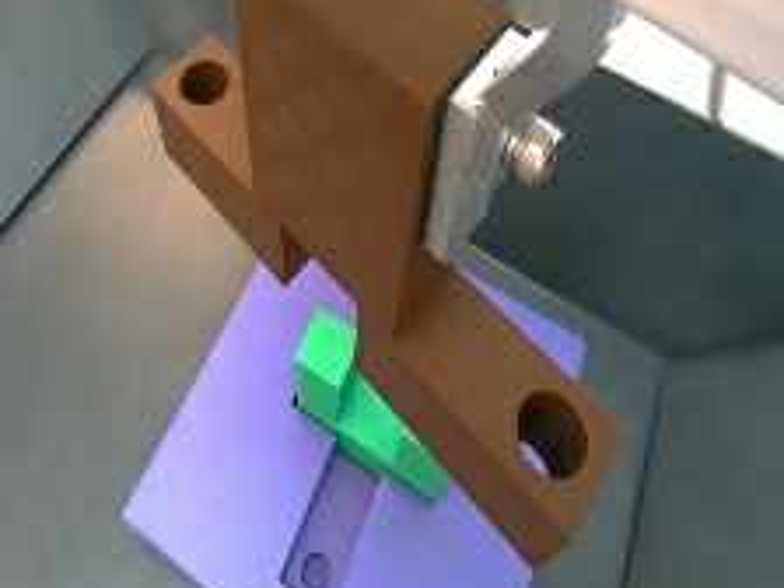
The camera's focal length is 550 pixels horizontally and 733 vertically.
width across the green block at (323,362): 3.4 centimeters.
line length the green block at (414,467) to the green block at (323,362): 7.1 centimeters.
